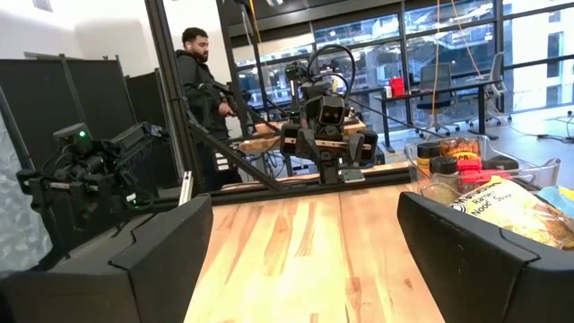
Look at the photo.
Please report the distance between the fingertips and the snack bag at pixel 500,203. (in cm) 33.4
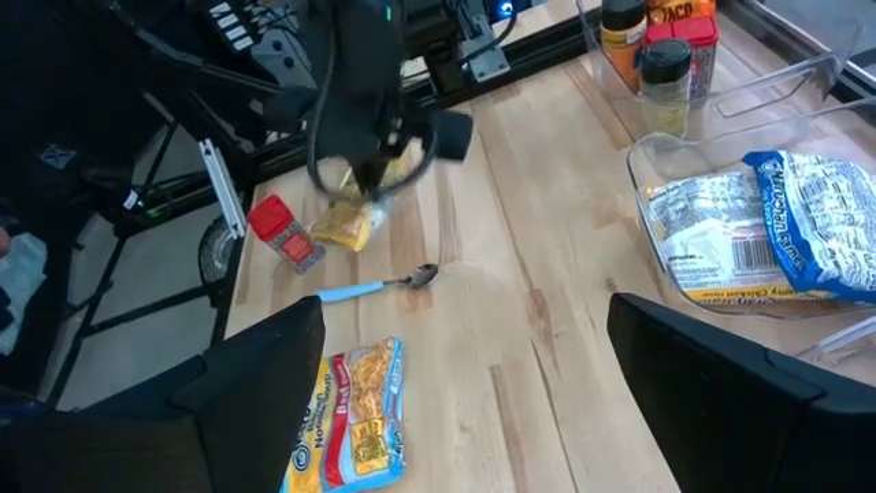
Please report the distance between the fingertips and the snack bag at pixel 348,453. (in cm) 31.0
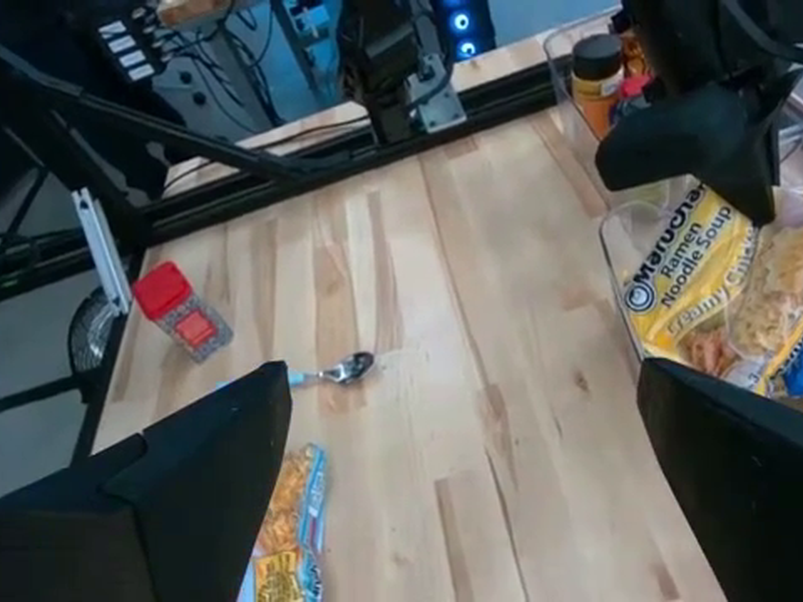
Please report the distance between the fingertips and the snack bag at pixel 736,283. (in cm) 27.7
